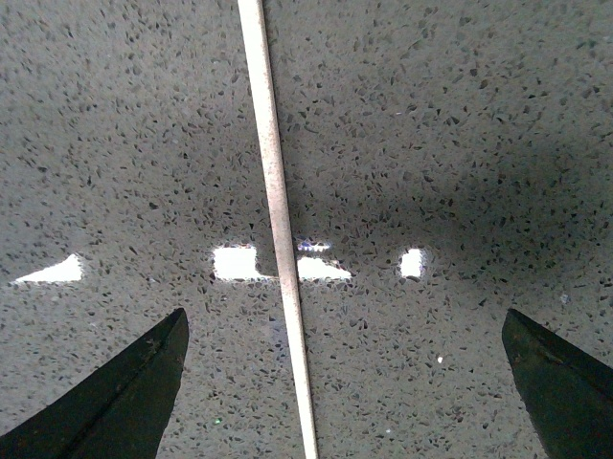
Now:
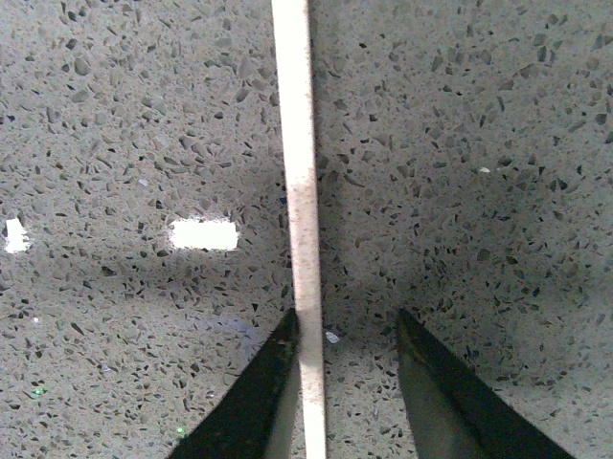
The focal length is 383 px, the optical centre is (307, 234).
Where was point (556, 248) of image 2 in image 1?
[459, 167]
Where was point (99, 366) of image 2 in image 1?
[147, 280]
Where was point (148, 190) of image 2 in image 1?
[179, 147]
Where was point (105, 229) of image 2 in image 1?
[151, 176]
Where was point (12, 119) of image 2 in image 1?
[96, 106]
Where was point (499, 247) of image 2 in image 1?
[417, 169]
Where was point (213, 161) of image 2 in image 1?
[219, 123]
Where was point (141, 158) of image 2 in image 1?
[173, 125]
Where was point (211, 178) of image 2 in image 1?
[218, 135]
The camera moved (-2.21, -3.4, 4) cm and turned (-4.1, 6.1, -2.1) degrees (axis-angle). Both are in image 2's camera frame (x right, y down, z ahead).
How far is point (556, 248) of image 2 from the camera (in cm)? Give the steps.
Match in image 1: (459, 167)
Lens distortion: small
Corrected for the turn = (459, 167) rotated by (4.1, -6.1, 2.1) degrees = (418, 146)
Disparity in x = 418 - 556 = -138 px
Pixels from centre = 418 - 307 = 111 px
Depth = (focal length * move right - pixels from centre * move ahead) / disparity = (383 * (-2.21) - 111 * 4) / (-138) = (-846.43 - 444) / (-138) = -1290.43 / (-138) = 9.4 cm
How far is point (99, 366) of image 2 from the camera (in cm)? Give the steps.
Match in image 1: (147, 280)
Lens distortion: small
Corrected for the turn = (147, 280) rotated by (4.1, -6.1, 2.1) degrees = (97, 247)
Disparity in y = 247 - 366 = -119 px
Pixels from centre = 247 - 234 = 13 px
Depth = (focal length * move down - pixels from centre * move ahead) / disparity = (383 * (-3.4) - 13 * 4) / (-119) = (-1302.2 - 52) / (-119) = -1354.2 / (-119) = 11.4 cm
